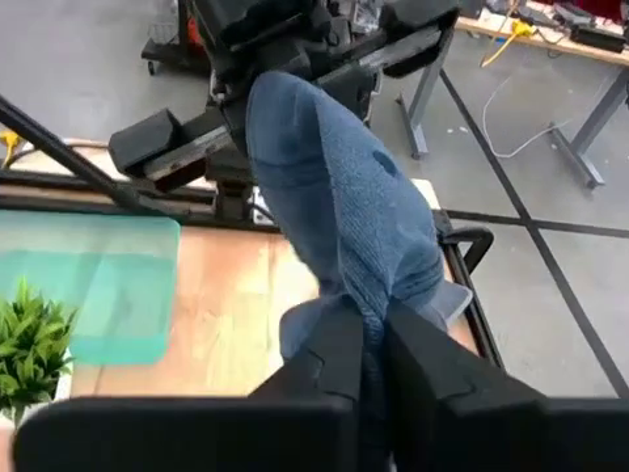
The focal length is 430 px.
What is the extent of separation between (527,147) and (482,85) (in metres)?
0.805

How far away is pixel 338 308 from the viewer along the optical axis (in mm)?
94

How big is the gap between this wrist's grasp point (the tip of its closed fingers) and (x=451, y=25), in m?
0.173

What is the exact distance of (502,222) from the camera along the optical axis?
2.231m

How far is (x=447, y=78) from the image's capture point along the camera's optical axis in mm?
3377

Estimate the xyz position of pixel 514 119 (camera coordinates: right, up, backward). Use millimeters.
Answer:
(1459, 846, -3051)

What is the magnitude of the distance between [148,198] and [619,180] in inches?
122.49

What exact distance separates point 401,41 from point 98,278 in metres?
0.516

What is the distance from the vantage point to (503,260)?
201.6 centimetres

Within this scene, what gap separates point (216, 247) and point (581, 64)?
4.688 metres

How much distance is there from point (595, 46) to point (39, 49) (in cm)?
312.2

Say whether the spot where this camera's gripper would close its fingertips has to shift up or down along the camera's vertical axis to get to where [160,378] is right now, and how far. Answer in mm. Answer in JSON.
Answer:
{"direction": "down", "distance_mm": 148}

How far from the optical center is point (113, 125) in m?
2.176

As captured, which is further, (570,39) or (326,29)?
(570,39)

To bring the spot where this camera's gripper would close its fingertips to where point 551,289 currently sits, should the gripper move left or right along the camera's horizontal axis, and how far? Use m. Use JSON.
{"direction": "right", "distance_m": 1.090}

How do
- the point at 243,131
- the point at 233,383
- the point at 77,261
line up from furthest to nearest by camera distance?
the point at 77,261, the point at 233,383, the point at 243,131

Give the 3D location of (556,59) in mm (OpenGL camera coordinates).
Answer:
(2359, 1720, -4057)

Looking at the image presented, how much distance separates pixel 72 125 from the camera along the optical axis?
2.128 m

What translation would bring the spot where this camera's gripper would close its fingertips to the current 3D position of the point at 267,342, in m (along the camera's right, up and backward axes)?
(-0.073, -0.120, -0.445)

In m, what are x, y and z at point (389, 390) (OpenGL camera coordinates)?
(0.015, -0.032, -0.086)

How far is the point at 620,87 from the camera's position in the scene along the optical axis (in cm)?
242.6

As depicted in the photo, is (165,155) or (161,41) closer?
(165,155)

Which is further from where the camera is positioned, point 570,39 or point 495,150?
point 495,150

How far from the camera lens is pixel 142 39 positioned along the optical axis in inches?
113.19

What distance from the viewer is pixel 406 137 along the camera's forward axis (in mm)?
2640

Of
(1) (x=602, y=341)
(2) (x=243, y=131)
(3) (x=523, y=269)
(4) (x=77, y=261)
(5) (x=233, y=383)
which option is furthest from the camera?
(3) (x=523, y=269)

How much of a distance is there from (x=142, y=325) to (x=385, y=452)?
1.697 ft
